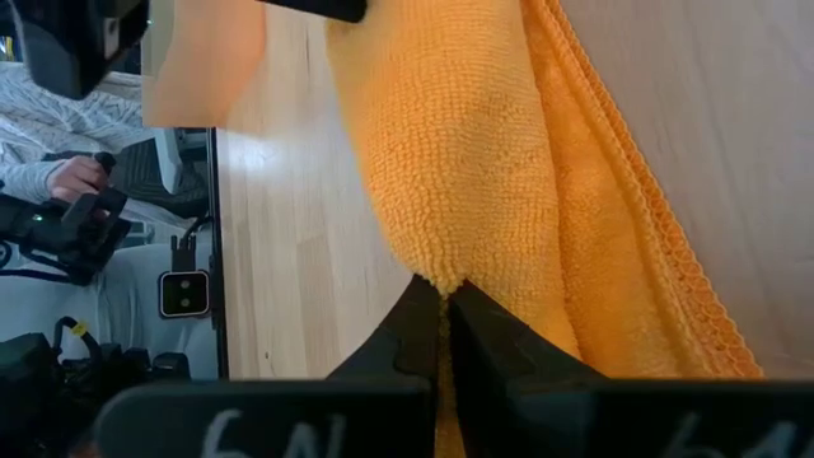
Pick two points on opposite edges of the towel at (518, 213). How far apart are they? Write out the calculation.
Physical size ≈ 6.7 cm
Opposite edges: (414, 271), (636, 148)
Size in pixels = √((636 - 414)² + (271 - 148)²) = 254 px
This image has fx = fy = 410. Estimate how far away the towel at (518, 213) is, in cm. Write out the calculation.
Distance from the camera = focal length · physical size / size in pixels = 410 · 6.7 / 254 = 10.8 cm
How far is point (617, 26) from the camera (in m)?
0.11
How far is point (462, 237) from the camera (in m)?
0.10
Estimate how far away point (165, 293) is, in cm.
38.7
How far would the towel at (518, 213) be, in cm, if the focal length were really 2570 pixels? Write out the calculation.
Distance from the camera = focal length · physical size / size in pixels = 2570 · 6.7 / 254 = 67.8 cm
